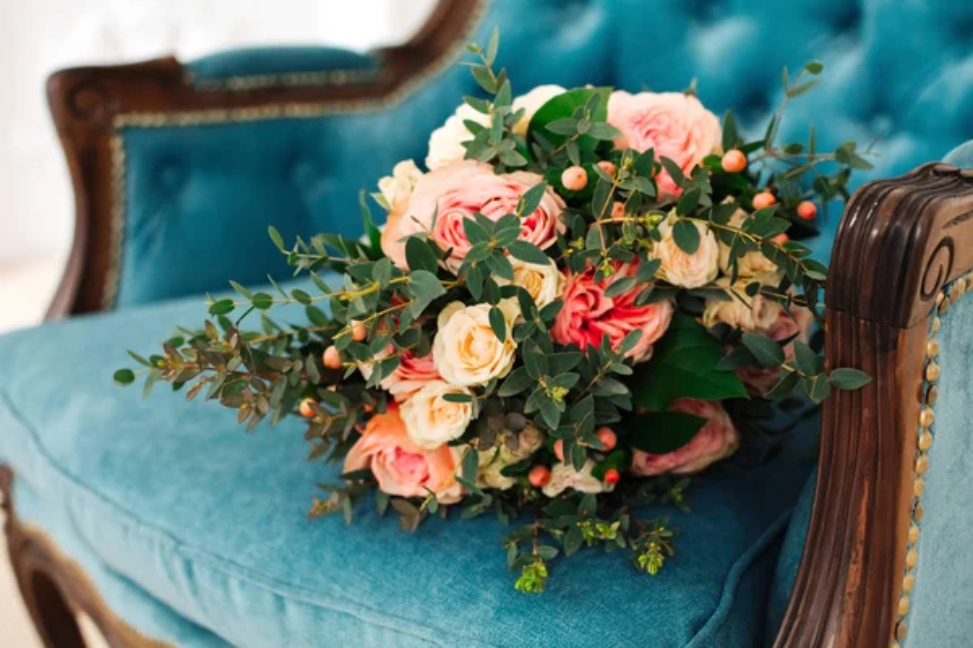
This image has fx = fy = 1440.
**Question:** What's the distance to the bouquet at (544, 316) from the camera position (centimetres)?
**Answer:** 75.2

**Question:** The bouquet at (544, 316) less wide than 65 centimeters?
**Answer:** Yep.

**Question:** Measure the bouquet at (544, 316) for me, longest side. In centimetres, please.
**Answer:** 42.2

**Question:** What length does the peach rose at (464, 203) have (centimetres)?
**Answer:** 9.3

**Question:** To pick up the green leaf at (683, 368), how wide is it across (centimetres)?
**Answer:** 5.3

**Question:** How far is it from the green leaf at (683, 368) over to the peach rose at (464, 203) (centimetres)?
**Answer:** 15.1

